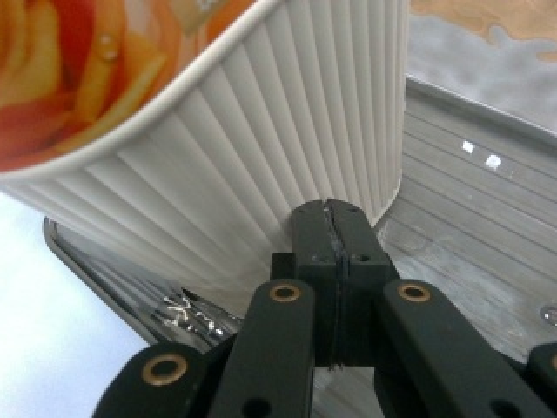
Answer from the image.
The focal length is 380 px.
Does the spot at pixel (528, 343) appear deeper in the image than the spot at pixel (451, 49)? no
Does the spot at pixel (502, 317) appear deeper in the image than the spot at pixel (42, 389)? no
What's the camera depth reading for the spot at pixel (415, 241) in cm? Leave out the unit. 15.4
Depth estimate for the spot at pixel (40, 356), please. Measure in cm. Leave out the unit. 17.2
How far off is the spot at pixel (483, 225) from whoever took this picture in cm? Leave out the unit. 15.0
How far off is the spot at pixel (40, 356) from the spot at pixel (415, 241) in cm? Leave out the unit. 17.1
Between the spot at pixel (483, 225) and the spot at pixel (528, 343), what's the distance in cm? Leave out the unit. 4.6
